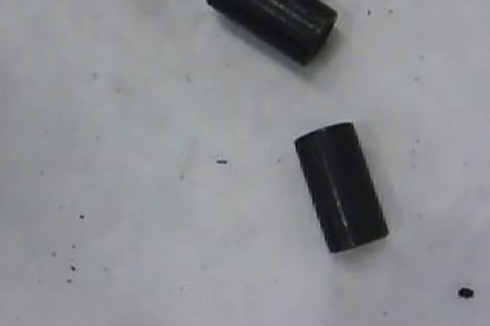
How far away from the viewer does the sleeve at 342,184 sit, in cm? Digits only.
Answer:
20.9
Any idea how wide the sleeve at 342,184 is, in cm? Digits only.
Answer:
1.8
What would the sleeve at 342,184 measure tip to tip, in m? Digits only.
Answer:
0.035
